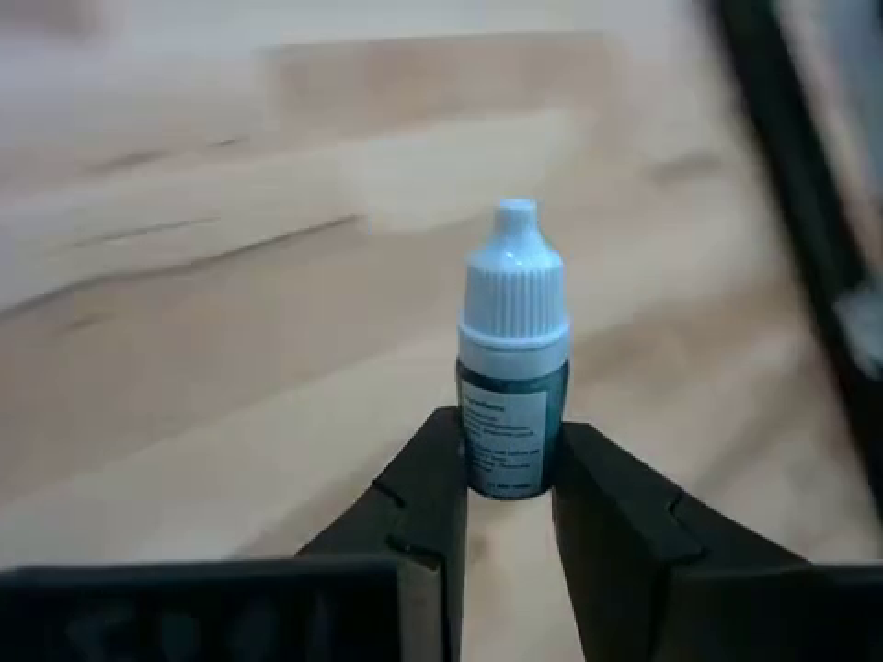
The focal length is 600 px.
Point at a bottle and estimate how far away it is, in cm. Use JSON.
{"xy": [516, 328], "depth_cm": 8.5}
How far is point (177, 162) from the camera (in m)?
0.215
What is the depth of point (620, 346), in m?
0.324
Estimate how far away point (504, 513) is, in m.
0.266
